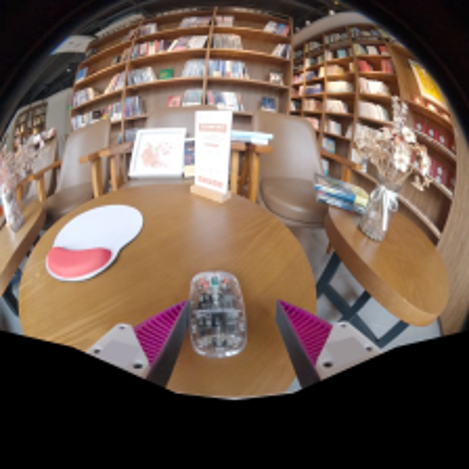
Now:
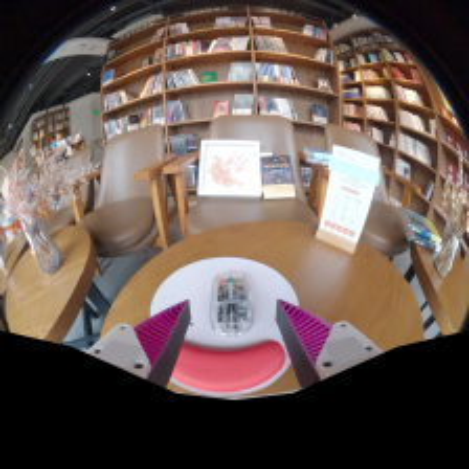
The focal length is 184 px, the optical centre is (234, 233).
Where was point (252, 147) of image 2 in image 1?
[179, 133]
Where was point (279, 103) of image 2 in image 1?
[227, 97]
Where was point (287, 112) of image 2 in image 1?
[234, 104]
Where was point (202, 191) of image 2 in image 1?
[132, 172]
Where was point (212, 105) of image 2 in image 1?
[166, 100]
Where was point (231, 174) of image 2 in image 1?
[158, 158]
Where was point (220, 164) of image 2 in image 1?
[151, 149]
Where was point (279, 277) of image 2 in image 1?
[138, 215]
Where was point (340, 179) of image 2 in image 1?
[203, 137]
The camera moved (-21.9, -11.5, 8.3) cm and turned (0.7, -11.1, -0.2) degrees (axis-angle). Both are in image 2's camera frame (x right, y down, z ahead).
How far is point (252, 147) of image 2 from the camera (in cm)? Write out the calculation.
Match in image 1: (179, 133)
Lens distortion: too large to triangulate
Depth ≈ 84.5 cm
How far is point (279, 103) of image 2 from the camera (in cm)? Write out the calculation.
Match in image 1: (227, 97)
Lens distortion: too large to triangulate
Depth ≈ 140.0 cm
